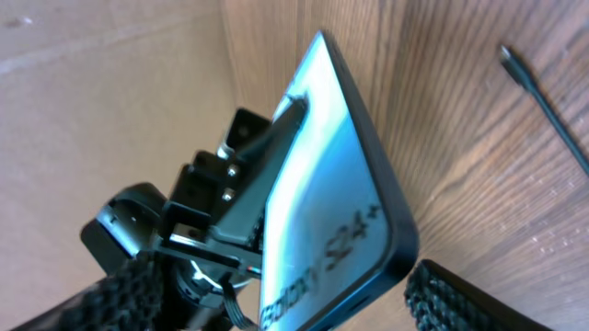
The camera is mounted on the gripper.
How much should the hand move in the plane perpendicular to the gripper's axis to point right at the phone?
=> 1.4 centimetres right, then 1.7 centimetres up
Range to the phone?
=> 8.4 centimetres
